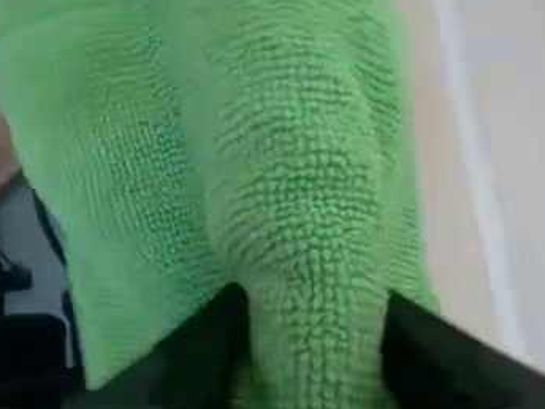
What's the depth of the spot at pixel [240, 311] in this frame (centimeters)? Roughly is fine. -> 9 cm
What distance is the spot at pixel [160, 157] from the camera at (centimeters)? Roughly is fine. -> 11 cm
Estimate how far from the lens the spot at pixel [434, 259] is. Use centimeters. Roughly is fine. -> 18 cm
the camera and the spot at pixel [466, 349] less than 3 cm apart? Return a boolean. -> false
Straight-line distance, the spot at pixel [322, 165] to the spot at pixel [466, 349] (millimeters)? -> 36 mm
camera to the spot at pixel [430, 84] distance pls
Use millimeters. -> 193 mm
